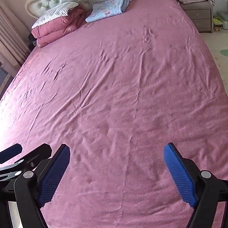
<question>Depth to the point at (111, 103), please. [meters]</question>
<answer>0.637 meters</answer>
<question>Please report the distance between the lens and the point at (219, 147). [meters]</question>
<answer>0.373 meters</answer>
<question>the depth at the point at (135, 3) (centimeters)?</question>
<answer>126.0 centimeters</answer>
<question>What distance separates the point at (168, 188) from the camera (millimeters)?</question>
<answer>372 millimeters</answer>
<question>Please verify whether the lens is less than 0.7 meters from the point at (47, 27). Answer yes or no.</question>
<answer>no</answer>
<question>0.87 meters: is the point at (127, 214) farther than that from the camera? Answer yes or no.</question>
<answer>no</answer>
